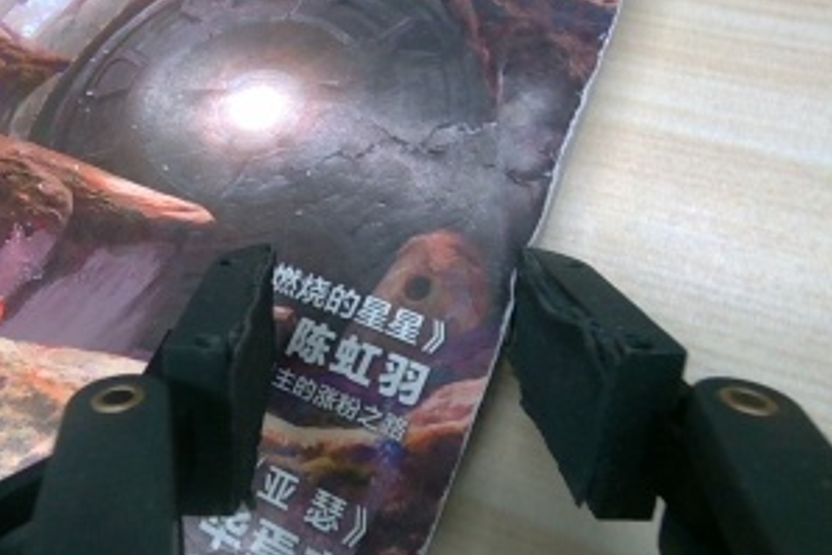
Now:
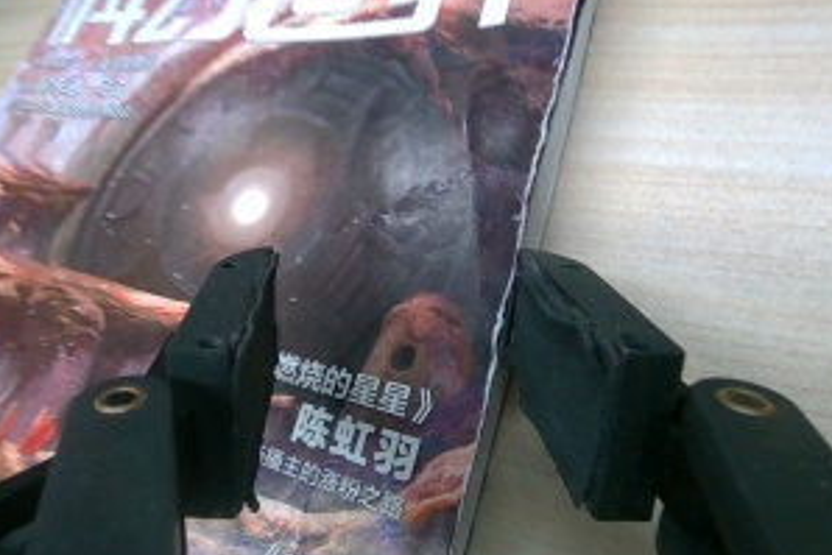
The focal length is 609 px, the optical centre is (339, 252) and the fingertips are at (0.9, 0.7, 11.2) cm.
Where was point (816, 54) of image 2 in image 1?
[828, 54]
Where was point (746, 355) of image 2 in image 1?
[738, 317]
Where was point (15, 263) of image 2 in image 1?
out of view
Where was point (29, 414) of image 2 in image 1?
out of view
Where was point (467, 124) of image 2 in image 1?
[503, 76]
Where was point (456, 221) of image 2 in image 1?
[483, 166]
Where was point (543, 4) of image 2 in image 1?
out of view
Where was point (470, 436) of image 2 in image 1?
[481, 370]
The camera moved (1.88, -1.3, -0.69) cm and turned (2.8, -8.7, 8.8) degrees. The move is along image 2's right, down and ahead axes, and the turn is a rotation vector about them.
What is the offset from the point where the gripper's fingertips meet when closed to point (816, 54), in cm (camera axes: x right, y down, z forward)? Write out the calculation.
In image 1: (828, 54)
Lens distortion: small
With the camera's turn undone = (828, 54) rotated by (-2.8, 8.7, -8.8) degrees = (949, -28)
Disparity in x = 949 - 816 = 133 px
Pixels from centre = 949 - 339 = 610 px
Depth = (focal length * move right - pixels from centre * move ahead) / disparity = (609 * 1.88 - 610 * (-0.69)) / 133 = (1144.92 - (-420.9)) / 133 = 1565.82 / 133 = 11.8 cm
Right of the camera: about 9.4 cm
Down from the camera: about -3.9 cm
From the fingertips = (right, down, depth) - fingertips = (9.4, -3.9, 11.8) - (0.9, 0.7, 11.2) = (8.5, -4.6, 0.6) cm
Would closing now pinch that exact spot? no
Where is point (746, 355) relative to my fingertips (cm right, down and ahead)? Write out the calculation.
In image 1: (738, 317)
Lens distortion: small
With the camera's turn undone = (738, 317) rotated by (-2.8, 8.7, -8.8) degrees = (897, 280)
Disparity in x = 897 - 746 = 151 px
Pixels from centre = 897 - 339 = 558 px
Depth = (focal length * move right - pixels from centre * move ahead) / disparity = (609 * 1.88 - 558 * (-0.69)) / 151 = (1144.92 - (-385.02)) / 151 = 1529.94 / 151 = 10.1 cm
Right of the camera = (x - centre x) * depth / focal length = (746 - 339) * 10.1 / 609 = 6.7 cm
Down from the camera = (y - centre y) * depth / focal length = (355 - 252) * 10.1 / 609 = 1.7 cm
From the fingertips = (right, down, depth) - fingertips = (6.7, 1.7, 10.1) - (0.9, 0.7, 11.2) = (5.8, 1.0, -1.1) cm
Would closing now pinch that exact spot? no
